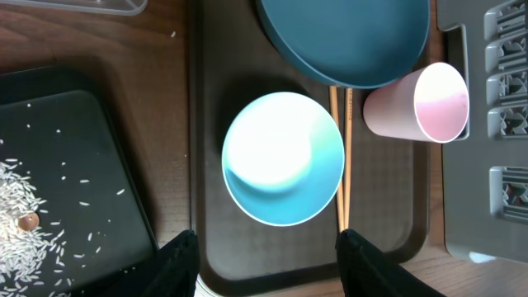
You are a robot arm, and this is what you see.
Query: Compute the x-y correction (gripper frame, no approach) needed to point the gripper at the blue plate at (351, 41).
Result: It's 0.099 m right and 0.048 m up.
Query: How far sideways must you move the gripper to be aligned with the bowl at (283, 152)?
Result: Around 0.019 m right.
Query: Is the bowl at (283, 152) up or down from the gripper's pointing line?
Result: It's down in the gripper's frame.
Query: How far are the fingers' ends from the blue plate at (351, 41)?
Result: It measures 0.285 m.
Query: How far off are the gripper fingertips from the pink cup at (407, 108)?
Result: 0.216 m away.
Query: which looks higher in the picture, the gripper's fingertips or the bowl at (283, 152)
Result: The bowl at (283, 152) is higher in the picture.
